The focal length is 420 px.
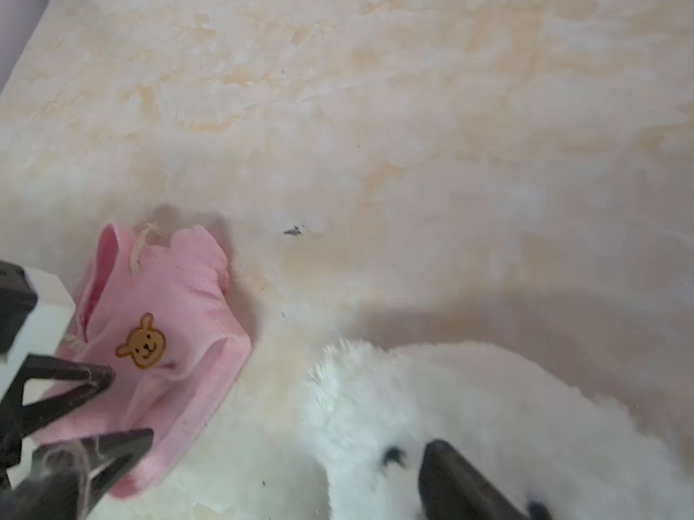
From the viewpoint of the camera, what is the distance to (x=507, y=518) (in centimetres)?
8.0

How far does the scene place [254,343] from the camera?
29.9 cm

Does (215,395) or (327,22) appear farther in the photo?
(327,22)

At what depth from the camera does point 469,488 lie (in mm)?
88

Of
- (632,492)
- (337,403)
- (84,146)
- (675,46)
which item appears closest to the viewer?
(632,492)

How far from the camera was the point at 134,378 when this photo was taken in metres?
0.305

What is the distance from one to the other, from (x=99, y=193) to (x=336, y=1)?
28.9cm

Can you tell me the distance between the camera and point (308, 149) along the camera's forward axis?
33.5 centimetres

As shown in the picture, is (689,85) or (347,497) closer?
(347,497)

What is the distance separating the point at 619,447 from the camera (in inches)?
7.12

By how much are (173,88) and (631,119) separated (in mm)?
369

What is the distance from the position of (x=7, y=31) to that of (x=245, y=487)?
28.52 inches

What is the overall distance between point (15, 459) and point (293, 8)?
39.3 centimetres

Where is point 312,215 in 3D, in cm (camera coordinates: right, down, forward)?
(-2.9, -3.2, 31.7)

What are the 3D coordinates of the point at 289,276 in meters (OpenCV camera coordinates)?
(-0.044, 0.011, 0.307)

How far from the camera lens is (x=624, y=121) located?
284 millimetres

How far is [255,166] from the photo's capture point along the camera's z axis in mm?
344

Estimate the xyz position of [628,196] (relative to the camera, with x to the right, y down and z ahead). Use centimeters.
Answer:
(14.8, -3.4, 27.2)

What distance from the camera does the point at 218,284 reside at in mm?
309

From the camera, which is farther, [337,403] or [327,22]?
[327,22]

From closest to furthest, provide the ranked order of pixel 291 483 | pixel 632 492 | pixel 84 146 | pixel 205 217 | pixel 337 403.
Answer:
pixel 632 492, pixel 337 403, pixel 291 483, pixel 205 217, pixel 84 146

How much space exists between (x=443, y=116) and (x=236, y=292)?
0.626 ft

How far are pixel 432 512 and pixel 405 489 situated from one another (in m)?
0.065
